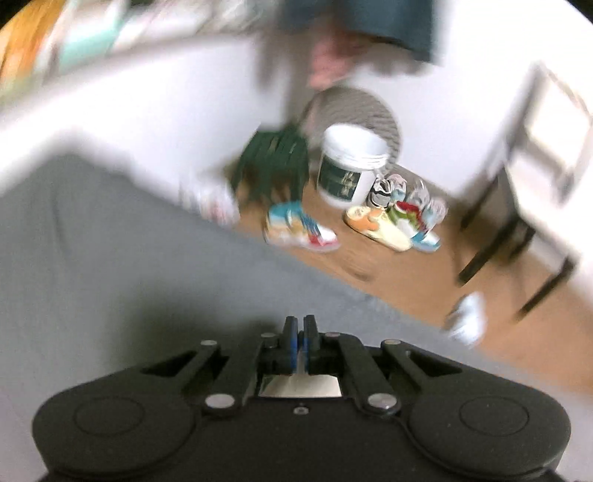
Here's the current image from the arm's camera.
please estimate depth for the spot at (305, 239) 0.835 m.
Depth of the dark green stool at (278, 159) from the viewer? 0.816 m.
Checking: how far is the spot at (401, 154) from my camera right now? 1.166 m.
